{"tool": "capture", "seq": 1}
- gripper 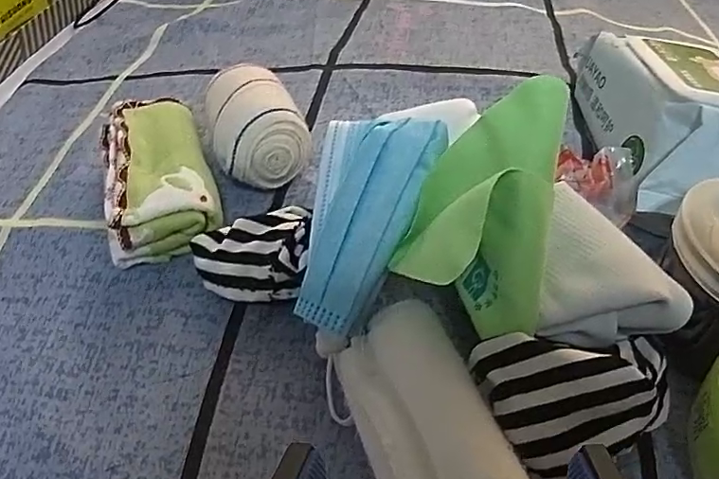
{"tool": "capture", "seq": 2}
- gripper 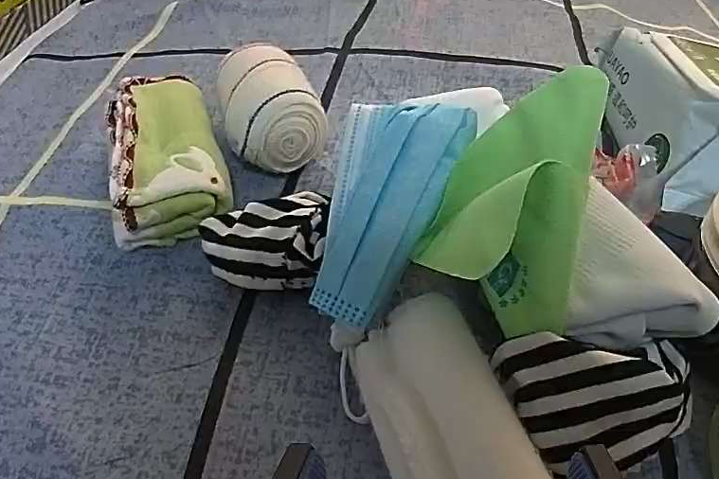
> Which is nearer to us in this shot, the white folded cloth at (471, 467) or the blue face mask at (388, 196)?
the white folded cloth
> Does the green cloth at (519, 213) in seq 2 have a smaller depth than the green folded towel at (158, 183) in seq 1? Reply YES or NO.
YES
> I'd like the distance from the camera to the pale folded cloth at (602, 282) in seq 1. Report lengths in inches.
7.6 inches
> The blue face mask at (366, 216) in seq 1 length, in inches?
3.3 inches
